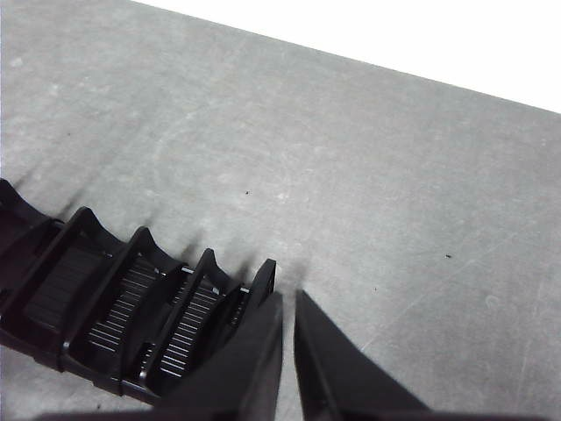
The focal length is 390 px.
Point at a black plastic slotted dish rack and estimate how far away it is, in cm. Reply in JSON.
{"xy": [111, 331], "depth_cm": 32.2}
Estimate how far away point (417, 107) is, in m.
0.549
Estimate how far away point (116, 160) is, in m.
0.453
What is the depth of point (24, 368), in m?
0.322
